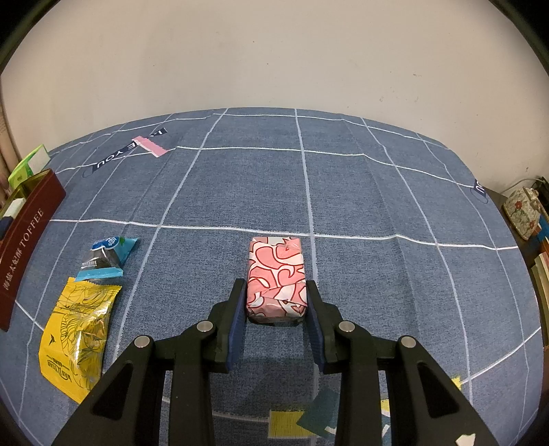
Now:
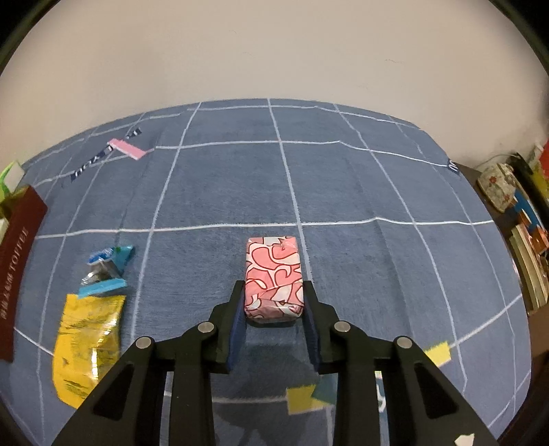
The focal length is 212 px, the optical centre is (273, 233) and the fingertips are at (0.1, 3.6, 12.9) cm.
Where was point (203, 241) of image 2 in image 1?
[209, 243]
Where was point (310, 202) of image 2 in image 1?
[325, 213]
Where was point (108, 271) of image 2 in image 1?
[108, 260]
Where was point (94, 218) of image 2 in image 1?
[107, 208]
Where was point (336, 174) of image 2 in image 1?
[356, 187]
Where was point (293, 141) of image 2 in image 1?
[316, 151]
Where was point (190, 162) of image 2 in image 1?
[207, 165]
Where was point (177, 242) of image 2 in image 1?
[183, 240]
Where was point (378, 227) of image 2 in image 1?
[397, 245]
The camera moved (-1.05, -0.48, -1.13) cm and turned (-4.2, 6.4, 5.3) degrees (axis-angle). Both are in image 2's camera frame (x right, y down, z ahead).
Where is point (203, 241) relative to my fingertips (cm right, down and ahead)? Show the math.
Same point in image 1: (209, 243)
Lens distortion: small
Corrected for the turn = (209, 243) rotated by (4.2, -6.4, -5.3) degrees = (183, 235)
Parallax in x = 183 - 203 = -20 px
Pixels from centre = 183 - 273 = -90 px
Depth = (focal length * move right - pixels from centre * move ahead) / parallax = (212 * (-1.05) - (-90) * (-1.13)) / (-20) = (-222.6 - 101.7) / (-20) = -324.3 / (-20) = 16.2 cm
Right of the camera ~ -5.5 cm
Down from the camera ~ 0.6 cm
Offset = (right, down, depth) - fingertips = (-5.5, 0.6, 16.2) - (0.1, 3.6, 12.9) = (-5.6, -3.0, 3.3) cm
Between the fingers? no
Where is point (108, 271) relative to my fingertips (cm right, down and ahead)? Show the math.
Same point in image 1: (108, 260)
Lens distortion: significant, but it mostly cancels in the depth
Corrected for the turn = (108, 260) rotated by (4.2, -6.4, -5.3) degrees = (71, 264)
Parallax in x = 71 - 108 = -37 px
Pixels from centre = 71 - 273 = -202 px
Depth = (focal length * move right - pixels from centre * move ahead) / parallax = (212 * (-1.05) - (-202) * (-1.13)) / (-37) = (-222.6 - 228.26) / (-37) = -450.86 / (-37) = 12.2 cm
Right of the camera ~ -12.4 cm
Down from the camera ~ 2.9 cm
Offset = (right, down, depth) - fingertips = (-12.4, 2.9, 12.2) - (0.1, 3.6, 12.9) = (-12.5, -0.7, -0.7) cm
Between the fingers? no
